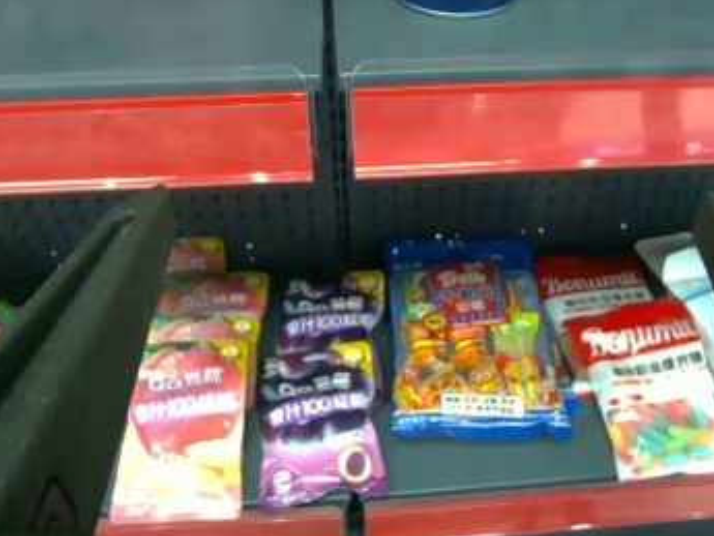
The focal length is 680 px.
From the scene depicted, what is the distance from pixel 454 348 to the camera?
654 mm

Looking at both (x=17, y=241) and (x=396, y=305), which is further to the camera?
(x=17, y=241)

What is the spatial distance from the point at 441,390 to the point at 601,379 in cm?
15.5

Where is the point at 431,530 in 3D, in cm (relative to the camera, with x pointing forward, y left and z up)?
(60.2, -6.7, -23.4)

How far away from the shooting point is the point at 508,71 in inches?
11.50

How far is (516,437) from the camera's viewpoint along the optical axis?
617 mm

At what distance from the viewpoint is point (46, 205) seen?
2.523 ft

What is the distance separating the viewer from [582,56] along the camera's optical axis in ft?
0.984

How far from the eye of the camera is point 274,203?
0.739 meters

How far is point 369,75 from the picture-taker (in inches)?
11.49

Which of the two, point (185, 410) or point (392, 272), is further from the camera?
point (392, 272)

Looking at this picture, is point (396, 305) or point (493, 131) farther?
point (396, 305)

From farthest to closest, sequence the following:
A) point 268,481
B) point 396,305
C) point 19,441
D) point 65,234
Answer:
1. point 65,234
2. point 396,305
3. point 268,481
4. point 19,441

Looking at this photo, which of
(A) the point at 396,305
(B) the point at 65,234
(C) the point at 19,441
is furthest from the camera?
(B) the point at 65,234

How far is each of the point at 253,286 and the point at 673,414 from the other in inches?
17.24

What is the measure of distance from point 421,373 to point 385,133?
0.379 metres

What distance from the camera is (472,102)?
293 mm

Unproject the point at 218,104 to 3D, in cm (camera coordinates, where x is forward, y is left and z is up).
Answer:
(29.4, 6.0, 7.2)

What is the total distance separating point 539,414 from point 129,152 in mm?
449

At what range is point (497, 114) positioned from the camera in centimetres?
29.5

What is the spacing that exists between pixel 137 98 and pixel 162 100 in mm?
11

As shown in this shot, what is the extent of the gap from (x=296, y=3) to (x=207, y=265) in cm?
43.7

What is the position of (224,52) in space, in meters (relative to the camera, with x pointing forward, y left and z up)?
(0.317, 0.062, 0.102)
